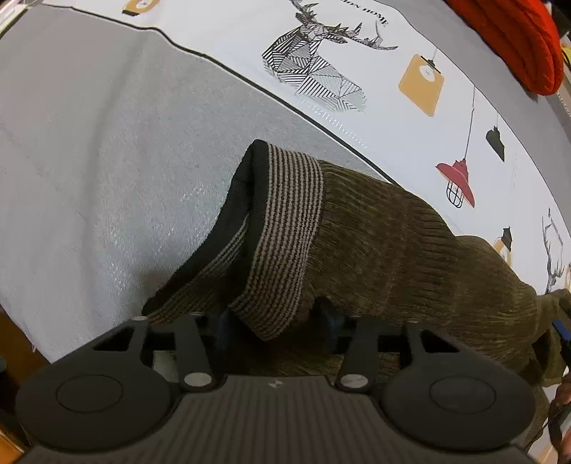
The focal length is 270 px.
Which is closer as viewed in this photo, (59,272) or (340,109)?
(59,272)

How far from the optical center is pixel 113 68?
20.6 cm

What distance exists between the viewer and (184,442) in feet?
0.127

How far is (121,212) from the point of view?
0.196 meters

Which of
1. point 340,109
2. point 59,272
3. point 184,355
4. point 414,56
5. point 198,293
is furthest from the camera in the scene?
point 414,56

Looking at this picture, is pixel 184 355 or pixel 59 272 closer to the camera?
pixel 184 355

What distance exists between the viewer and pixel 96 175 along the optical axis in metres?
0.194

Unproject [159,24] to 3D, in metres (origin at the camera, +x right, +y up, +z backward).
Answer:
(-0.143, 0.261, -0.220)

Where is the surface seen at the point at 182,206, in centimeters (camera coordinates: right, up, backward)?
(-7.8, 2.7, -20.7)

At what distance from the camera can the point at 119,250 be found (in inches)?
7.56

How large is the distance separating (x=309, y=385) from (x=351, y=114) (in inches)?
10.31

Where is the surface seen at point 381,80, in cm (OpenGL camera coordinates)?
(12.6, 19.3, -26.5)

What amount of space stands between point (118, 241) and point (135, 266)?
0.087ft

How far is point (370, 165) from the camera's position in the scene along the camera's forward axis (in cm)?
24.6

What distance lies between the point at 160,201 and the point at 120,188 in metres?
0.041

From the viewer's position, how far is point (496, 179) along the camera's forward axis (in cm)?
29.3

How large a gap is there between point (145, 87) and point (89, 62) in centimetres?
10.7

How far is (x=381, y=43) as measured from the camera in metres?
0.277

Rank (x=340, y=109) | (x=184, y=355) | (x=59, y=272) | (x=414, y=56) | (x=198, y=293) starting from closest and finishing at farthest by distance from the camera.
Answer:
(x=184, y=355), (x=198, y=293), (x=59, y=272), (x=340, y=109), (x=414, y=56)

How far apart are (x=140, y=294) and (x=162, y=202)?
77 mm

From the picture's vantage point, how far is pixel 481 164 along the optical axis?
0.288 meters

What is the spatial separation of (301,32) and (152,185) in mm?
249

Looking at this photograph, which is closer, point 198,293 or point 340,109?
point 198,293
